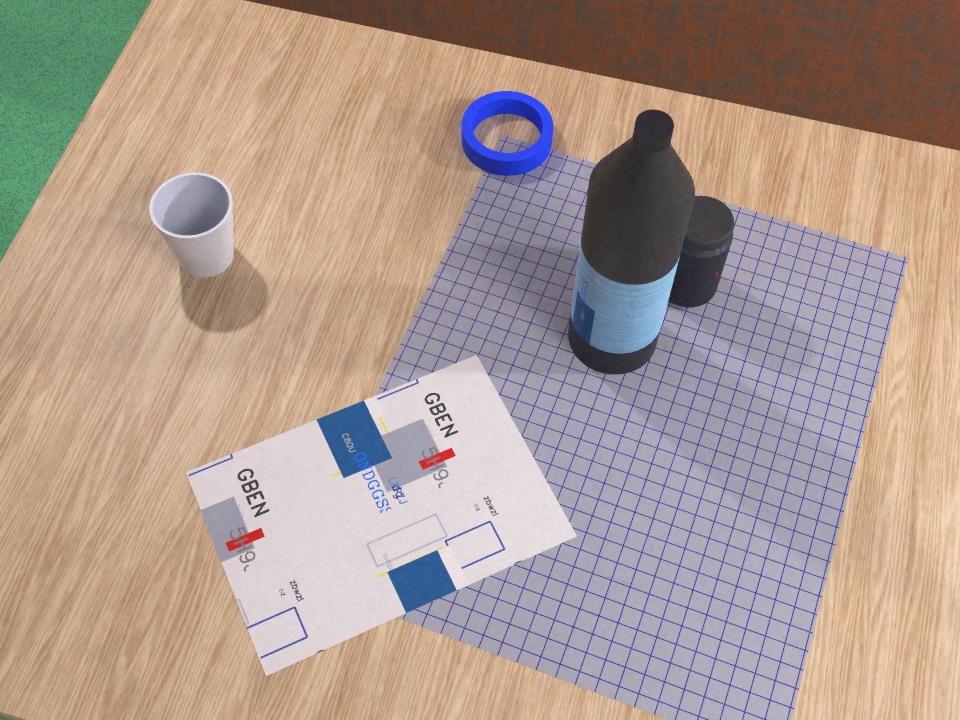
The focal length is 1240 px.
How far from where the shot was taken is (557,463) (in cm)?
115.4

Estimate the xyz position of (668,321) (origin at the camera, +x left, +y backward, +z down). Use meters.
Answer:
(-0.188, -1.236, -0.038)

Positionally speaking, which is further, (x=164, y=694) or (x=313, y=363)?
(x=313, y=363)

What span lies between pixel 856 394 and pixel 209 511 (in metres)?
0.62

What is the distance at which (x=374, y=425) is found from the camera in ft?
3.84

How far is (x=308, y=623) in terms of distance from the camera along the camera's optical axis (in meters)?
1.07

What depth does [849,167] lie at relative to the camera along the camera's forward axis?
133.9 centimetres

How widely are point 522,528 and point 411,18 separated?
855mm

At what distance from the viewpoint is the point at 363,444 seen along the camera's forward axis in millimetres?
1161

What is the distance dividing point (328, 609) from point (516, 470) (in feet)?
0.70

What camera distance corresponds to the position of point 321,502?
1.13m

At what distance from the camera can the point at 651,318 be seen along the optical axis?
1130mm

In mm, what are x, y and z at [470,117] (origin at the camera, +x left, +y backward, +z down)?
(10, -1337, -261)

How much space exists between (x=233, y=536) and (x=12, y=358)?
29.7 cm

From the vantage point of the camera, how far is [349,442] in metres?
1.16

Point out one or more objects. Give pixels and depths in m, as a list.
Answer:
- jar (702, 253): 1.163 m

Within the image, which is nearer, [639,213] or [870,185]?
[639,213]

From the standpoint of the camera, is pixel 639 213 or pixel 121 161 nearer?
pixel 639 213
